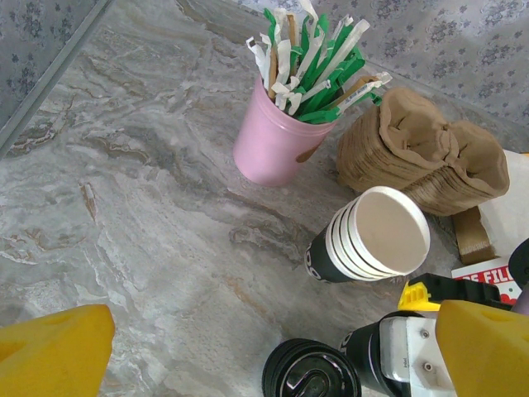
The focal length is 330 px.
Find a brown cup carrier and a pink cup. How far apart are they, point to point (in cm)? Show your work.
Brown cup carrier: pixel (449, 165), depth ≈ 41.1 cm
Pink cup: pixel (274, 142), depth ≈ 38.6 cm
Offset across the image ≈ 22.5 cm
Depth offset = 41.1 - 38.6 = 2.5 cm
Total distance = sqrt(offset across the image^2 + depth offset^2) = sqrt(22.5^2 + 2.5^2) = 22.6 cm
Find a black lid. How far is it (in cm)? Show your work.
Pixel: (307, 368)
Edge pixels: (264, 368), (352, 368)
Size in the image = 352 - 264 = 88 px
Physical size ≈ 9.4 cm
Distance from the camera = focal length * physical size / size in the image = 330 * 9.4 / 88 = 35.2 cm
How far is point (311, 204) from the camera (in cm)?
48.9
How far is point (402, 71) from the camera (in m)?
0.689
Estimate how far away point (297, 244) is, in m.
0.458
